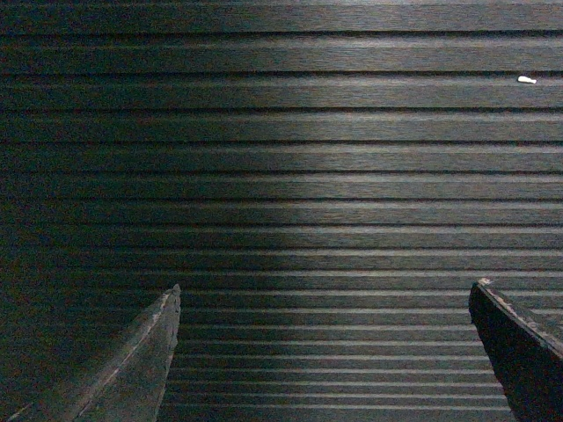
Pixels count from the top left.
Where in the image do you see the panel, and how far from the camera (in inches)? -> (x=299, y=158), 10.2 inches
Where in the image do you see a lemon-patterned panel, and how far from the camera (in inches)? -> No lemon-patterned panel in view, so I can't say.
